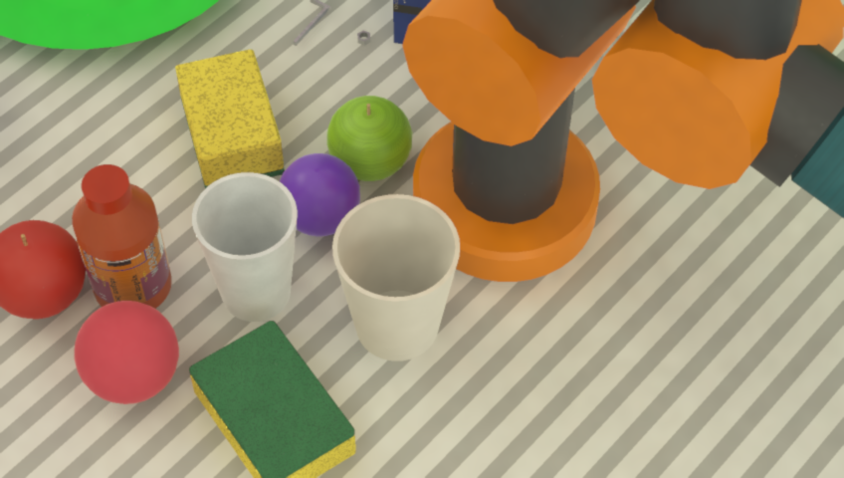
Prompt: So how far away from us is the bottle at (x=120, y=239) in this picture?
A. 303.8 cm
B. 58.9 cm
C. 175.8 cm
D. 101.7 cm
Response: D. 101.7 cm

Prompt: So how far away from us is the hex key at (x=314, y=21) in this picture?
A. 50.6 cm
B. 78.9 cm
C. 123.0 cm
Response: C. 123.0 cm

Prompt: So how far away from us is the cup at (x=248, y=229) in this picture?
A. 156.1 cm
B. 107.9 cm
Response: B. 107.9 cm

